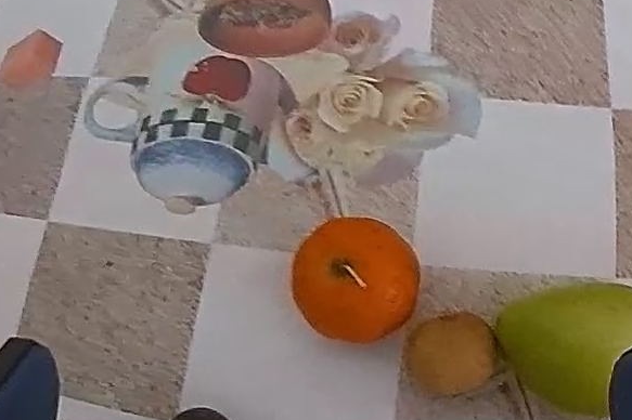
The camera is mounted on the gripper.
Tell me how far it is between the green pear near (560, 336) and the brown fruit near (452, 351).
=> 3.0 centimeters
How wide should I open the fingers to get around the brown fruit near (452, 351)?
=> 2.6 centimeters
